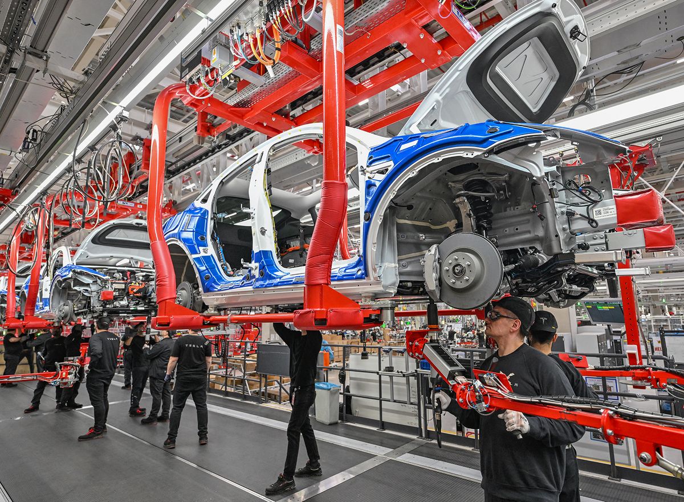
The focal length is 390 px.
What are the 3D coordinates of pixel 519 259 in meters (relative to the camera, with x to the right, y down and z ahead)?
(1.06, 0.05, 2.36)

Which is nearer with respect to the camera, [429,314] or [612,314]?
[429,314]

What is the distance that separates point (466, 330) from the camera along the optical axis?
45.8 feet

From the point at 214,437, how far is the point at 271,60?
4738 mm

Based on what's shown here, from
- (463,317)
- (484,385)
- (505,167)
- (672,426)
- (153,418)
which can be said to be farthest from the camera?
(463,317)

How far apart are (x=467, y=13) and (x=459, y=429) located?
4.87m

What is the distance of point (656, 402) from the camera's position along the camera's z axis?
5781 mm

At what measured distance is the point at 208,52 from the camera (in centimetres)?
362

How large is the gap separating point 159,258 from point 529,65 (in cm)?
333

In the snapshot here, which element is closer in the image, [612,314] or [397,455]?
[397,455]

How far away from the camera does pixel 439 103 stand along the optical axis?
2574mm

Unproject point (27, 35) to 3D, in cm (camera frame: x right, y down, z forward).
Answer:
(-347, -237, 434)

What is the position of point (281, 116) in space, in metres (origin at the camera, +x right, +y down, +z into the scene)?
(-0.76, -1.68, 4.93)

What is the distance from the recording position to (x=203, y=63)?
12.4ft

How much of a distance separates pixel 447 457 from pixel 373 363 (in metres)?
2.32

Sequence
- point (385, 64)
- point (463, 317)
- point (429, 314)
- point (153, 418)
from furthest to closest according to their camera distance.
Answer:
point (463, 317) > point (153, 418) > point (385, 64) > point (429, 314)

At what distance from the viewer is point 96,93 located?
4648 mm

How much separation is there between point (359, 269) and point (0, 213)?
10754 mm

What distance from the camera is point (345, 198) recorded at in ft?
7.98

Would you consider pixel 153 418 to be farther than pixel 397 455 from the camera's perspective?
Yes

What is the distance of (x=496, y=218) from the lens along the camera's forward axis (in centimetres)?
253

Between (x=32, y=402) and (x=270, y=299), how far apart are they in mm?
6880

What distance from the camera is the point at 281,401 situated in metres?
8.27
